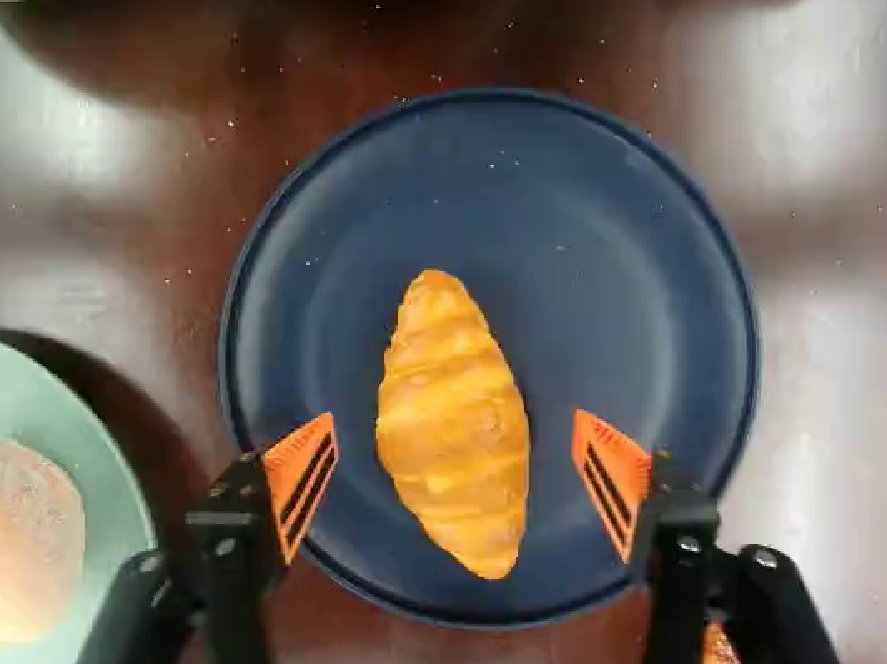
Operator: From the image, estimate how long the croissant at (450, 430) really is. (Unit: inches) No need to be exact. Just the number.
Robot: 5
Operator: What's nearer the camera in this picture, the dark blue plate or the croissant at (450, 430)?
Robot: croissant
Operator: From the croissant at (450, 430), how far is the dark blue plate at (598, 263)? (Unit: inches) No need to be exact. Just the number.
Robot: 4
